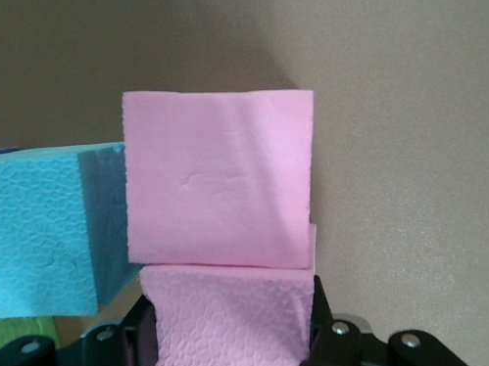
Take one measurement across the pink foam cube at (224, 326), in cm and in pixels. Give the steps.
True size ≈ 5.1 cm
Endpoints: (157, 326), (309, 326)
Size in pixels = 309 - 157 = 152 px
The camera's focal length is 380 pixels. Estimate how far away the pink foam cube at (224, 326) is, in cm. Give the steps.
Depth = focal length * true size / size in pixels = 380 * 5.1 / 152 = 12.7 cm
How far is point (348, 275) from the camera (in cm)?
18.6
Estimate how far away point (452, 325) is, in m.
0.185
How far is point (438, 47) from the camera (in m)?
0.170
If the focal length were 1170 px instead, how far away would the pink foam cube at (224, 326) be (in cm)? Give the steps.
Depth = focal length * true size / size in pixels = 1170 * 5.1 / 152 = 39.3 cm
